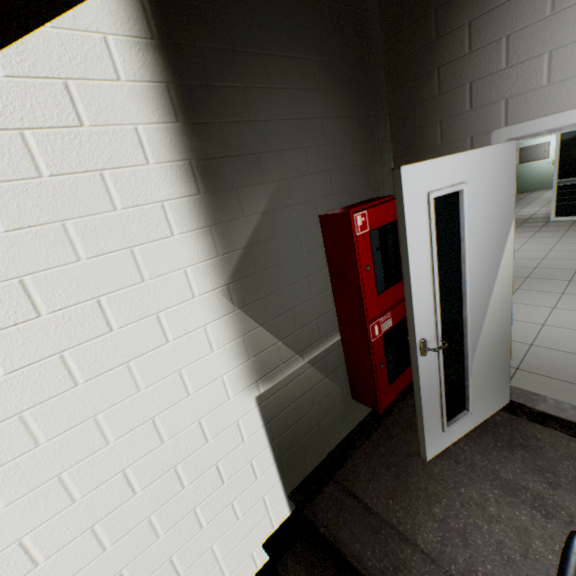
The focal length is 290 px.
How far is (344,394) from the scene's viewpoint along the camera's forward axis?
2.44 meters

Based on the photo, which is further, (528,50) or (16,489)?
(528,50)

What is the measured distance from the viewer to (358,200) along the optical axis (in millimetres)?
2275

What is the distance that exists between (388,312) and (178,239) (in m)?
1.58

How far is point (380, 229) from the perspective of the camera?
6.64ft

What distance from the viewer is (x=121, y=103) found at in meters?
1.23

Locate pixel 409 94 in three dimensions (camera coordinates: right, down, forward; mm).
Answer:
(938, -1492, 2215)

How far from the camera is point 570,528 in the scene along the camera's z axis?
5.30 feet

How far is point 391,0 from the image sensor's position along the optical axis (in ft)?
6.85

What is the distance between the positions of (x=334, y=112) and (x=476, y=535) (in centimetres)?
280

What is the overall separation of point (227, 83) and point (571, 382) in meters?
3.55

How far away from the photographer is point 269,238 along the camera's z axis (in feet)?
5.86

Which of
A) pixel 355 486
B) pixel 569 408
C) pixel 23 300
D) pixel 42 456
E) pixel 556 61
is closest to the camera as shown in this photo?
pixel 23 300

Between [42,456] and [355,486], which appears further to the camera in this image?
[355,486]

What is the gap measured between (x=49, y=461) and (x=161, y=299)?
0.80 metres

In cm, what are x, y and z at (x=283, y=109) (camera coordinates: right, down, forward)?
(-2, -108, 175)

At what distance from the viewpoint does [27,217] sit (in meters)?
1.09

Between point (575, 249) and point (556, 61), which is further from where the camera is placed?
point (575, 249)

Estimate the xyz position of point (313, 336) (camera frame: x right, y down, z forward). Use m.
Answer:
(0.19, 0.36, 2.13)

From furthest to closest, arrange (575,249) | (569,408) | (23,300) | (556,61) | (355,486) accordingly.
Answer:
(575,249)
(569,408)
(355,486)
(556,61)
(23,300)

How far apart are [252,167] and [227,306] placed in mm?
810

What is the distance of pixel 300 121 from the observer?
1.83m

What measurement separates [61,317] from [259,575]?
86.1 inches
